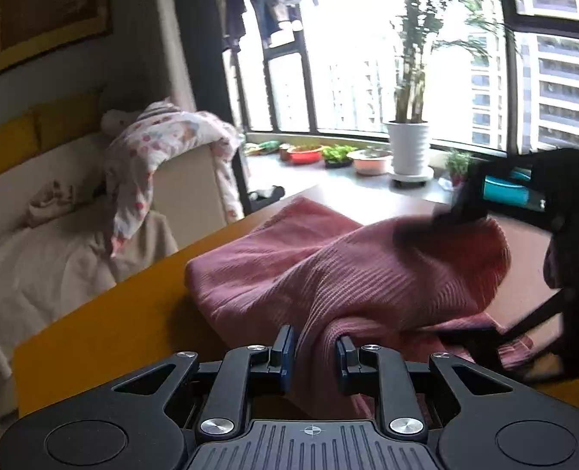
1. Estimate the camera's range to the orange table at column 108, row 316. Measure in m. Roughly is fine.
0.32 m
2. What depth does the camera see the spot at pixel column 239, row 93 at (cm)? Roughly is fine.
386 cm
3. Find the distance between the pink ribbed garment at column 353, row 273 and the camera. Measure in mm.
160 mm
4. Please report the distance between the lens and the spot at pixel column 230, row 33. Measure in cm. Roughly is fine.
229 cm
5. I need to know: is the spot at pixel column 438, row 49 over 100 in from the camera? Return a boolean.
False
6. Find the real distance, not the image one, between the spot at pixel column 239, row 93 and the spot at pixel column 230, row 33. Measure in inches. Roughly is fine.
63 in
